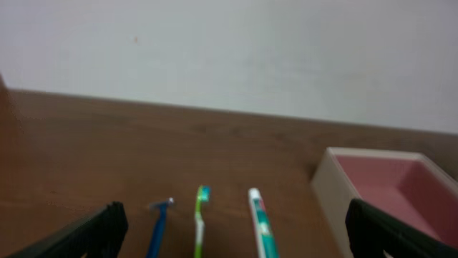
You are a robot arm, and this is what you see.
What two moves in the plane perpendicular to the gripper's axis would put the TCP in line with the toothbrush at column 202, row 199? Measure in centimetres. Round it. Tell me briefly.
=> You'd move 5 centimeters to the left and 20 centimeters down.
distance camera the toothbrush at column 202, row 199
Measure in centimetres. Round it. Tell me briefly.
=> 39 centimeters or so.
